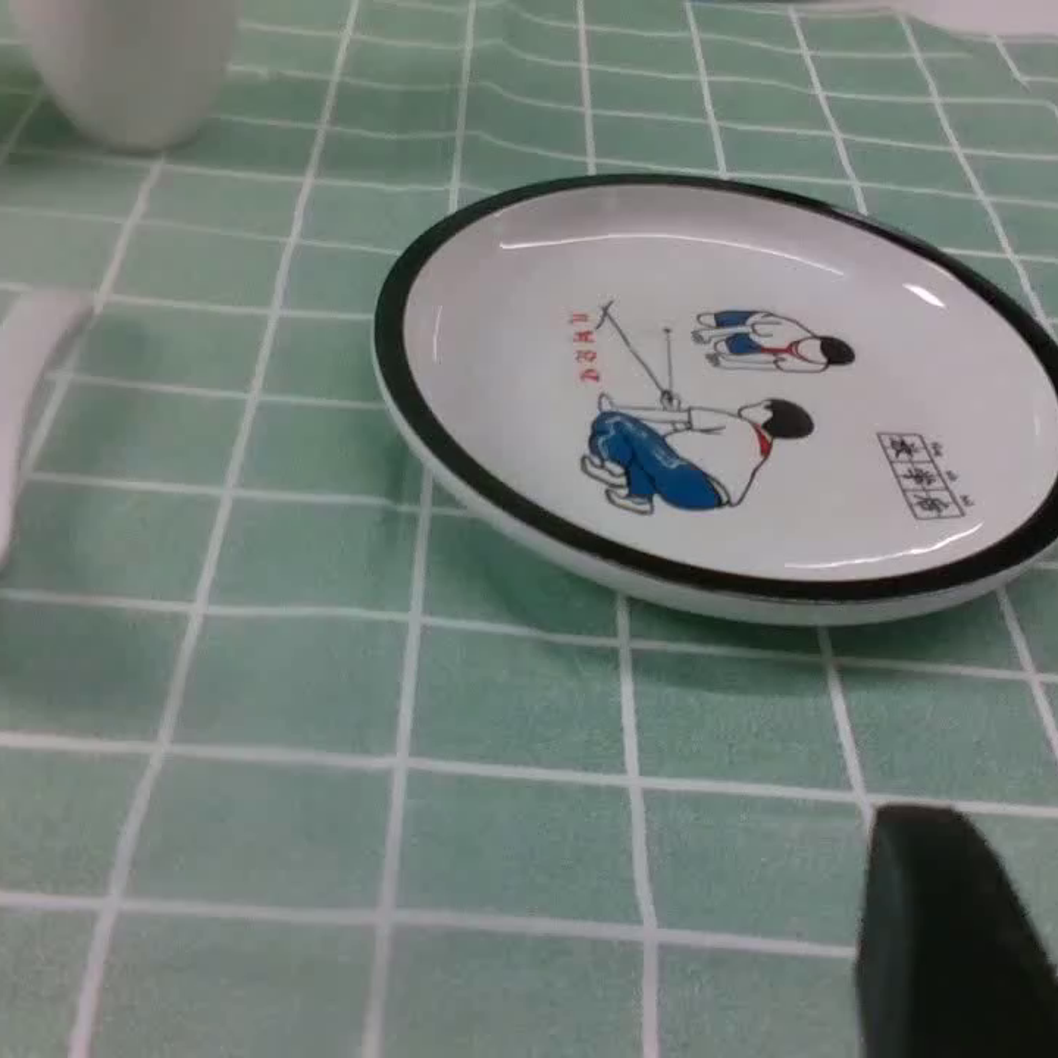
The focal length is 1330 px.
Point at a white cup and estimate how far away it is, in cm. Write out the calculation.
Pixel: (128, 53)
Endpoints: (41, 75), (225, 75)
Apparent span = 225 − 41 = 184 px
Physical span ≈ 5.6 cm
Distance from the camera = focal length × physical span ÷ apparent span = 1330 × 5.6 ÷ 184 = 40.5 cm
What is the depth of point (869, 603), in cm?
29.7
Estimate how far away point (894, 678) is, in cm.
31.2
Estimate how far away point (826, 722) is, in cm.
30.0
